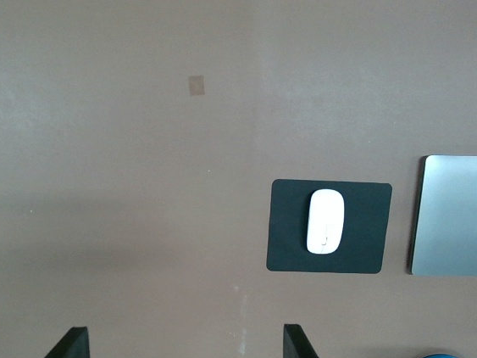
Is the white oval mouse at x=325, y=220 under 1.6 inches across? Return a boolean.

false

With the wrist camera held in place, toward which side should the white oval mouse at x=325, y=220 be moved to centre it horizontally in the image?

left

